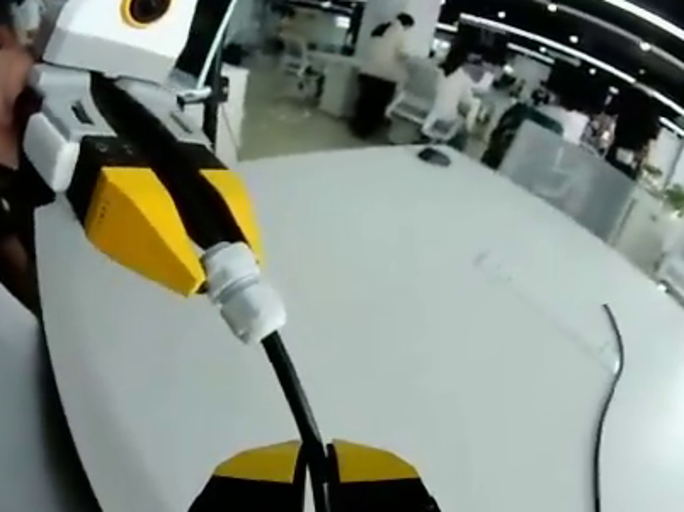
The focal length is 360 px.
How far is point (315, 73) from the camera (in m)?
4.020
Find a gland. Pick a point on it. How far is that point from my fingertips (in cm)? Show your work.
Where the fingertips would meet: pixel (314, 432), depth ≈ 12.5 cm
Gland: pixel (240, 291), depth ≈ 11.0 cm
Forward = object depth - fingertip depth = 11.0 - 12.5 = -1.5 cm
Right of the fingertips ≈ -2.3 cm
Down from the fingertips ≈ -5.4 cm
Total distance = √(forward² + right² + down²) = √((-1.5)² + (-2.3)² + (-5.4)²) = 6.1 cm
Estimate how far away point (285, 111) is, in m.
3.758
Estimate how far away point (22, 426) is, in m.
0.208
